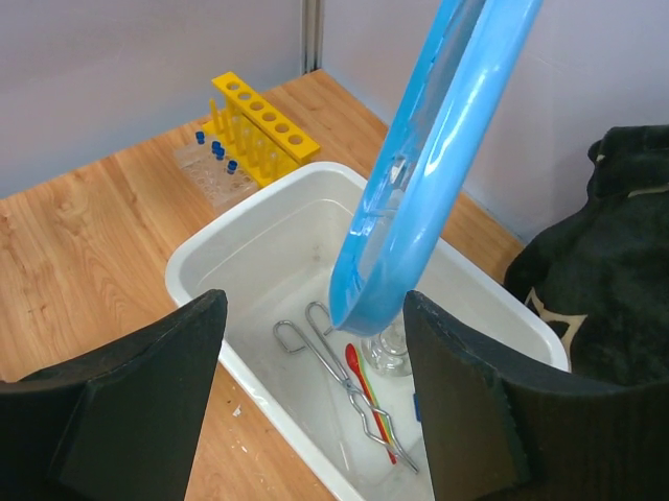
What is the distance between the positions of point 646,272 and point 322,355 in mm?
353

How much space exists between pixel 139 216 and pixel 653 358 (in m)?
0.65

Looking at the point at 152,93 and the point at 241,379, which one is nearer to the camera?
the point at 241,379

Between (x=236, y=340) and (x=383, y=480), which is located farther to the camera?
(x=236, y=340)

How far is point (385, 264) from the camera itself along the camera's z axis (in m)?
0.15

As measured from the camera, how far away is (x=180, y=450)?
0.10m

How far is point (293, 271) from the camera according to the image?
1.830 feet

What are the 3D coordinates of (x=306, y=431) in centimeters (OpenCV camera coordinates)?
(-2.9, 21.4, 47.1)

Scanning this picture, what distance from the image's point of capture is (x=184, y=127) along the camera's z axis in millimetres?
725

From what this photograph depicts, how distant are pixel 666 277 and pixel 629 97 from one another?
0.21 meters

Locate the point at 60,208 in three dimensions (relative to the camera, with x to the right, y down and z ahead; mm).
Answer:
(-414, -60, 615)

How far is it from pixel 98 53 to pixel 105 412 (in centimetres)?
68.2

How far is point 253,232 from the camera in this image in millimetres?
443

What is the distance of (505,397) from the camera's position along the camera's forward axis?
0.06 meters

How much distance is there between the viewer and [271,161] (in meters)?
0.60

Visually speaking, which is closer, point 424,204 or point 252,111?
point 424,204

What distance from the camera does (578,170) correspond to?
525 millimetres

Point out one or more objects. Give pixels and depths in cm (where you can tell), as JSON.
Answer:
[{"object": "tweezers", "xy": [335, 366], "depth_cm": 51.1}, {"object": "glass beaker", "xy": [387, 351]}]
